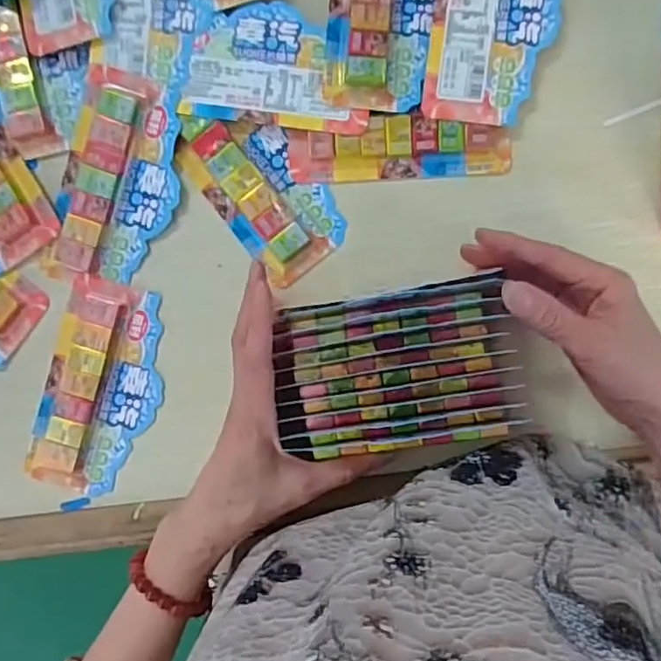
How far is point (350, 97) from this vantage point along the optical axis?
1.322 ft

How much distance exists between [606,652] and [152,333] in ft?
1.071

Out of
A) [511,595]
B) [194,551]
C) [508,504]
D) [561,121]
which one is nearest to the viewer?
[511,595]

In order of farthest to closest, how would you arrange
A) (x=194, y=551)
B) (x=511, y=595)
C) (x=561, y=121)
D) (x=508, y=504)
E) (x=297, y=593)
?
1. (x=561, y=121)
2. (x=194, y=551)
3. (x=508, y=504)
4. (x=297, y=593)
5. (x=511, y=595)

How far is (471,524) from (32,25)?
1.381 ft

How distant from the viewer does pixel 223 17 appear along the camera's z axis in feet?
1.353

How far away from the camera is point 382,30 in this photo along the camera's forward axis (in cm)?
39.6

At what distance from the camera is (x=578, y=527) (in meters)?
0.314

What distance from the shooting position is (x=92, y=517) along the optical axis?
1.350ft

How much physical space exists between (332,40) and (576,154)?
0.177 m

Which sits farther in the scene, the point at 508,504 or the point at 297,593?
the point at 508,504

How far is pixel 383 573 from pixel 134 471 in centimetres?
23.4

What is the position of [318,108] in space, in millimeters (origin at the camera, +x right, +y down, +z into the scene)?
(-8, -145, 405)

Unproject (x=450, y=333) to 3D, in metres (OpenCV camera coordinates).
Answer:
(0.074, 0.002, 0.372)

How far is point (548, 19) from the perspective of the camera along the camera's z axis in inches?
15.41

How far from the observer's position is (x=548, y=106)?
40.1cm

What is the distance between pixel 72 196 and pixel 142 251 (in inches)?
2.28

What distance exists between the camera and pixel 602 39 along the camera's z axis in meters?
0.396

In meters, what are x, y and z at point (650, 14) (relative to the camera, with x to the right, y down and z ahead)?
(0.207, -0.204, 0.393)

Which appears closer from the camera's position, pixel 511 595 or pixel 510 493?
pixel 511 595

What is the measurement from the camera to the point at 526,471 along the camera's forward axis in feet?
1.123

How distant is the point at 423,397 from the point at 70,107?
1.011 ft

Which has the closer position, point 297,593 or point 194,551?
point 297,593
